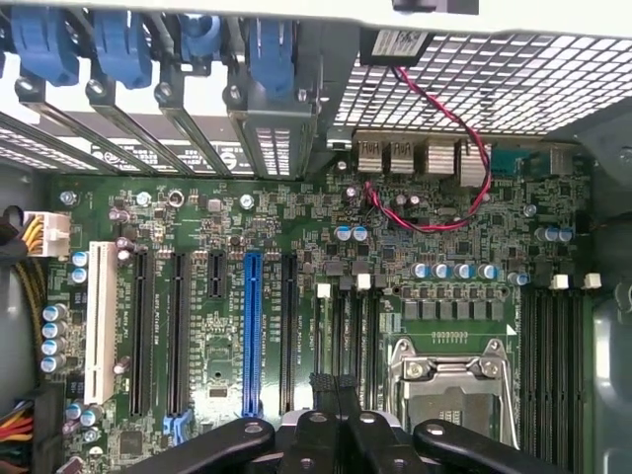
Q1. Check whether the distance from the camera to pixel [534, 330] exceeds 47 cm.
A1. no

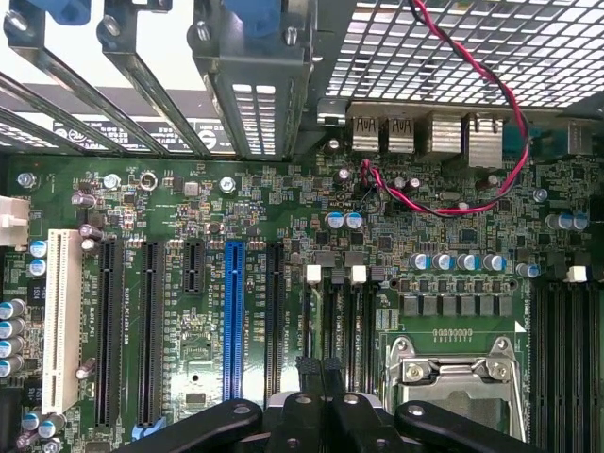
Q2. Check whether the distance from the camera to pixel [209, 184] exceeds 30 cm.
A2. no

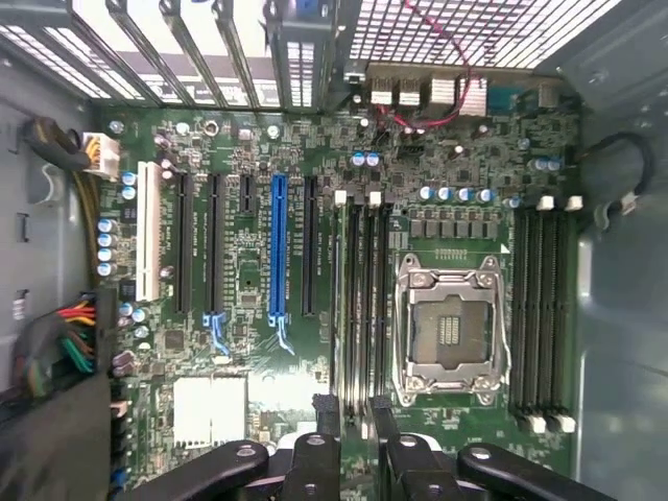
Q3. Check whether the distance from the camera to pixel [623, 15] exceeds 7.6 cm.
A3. yes

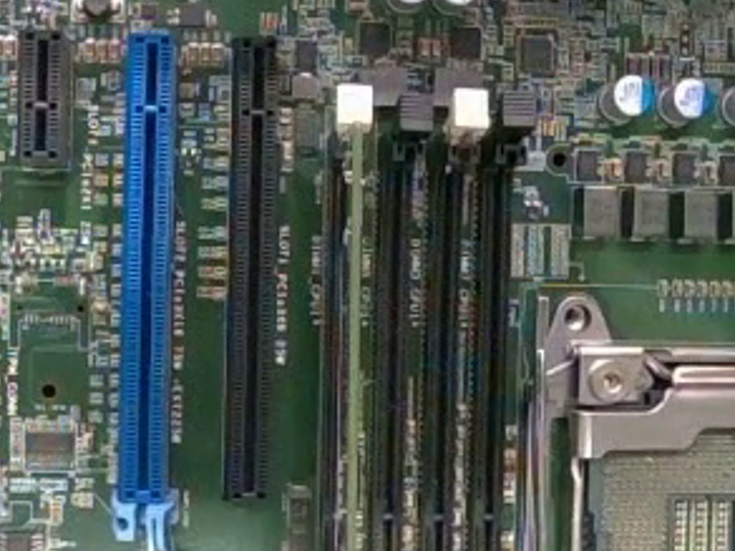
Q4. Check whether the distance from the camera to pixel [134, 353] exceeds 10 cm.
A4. yes

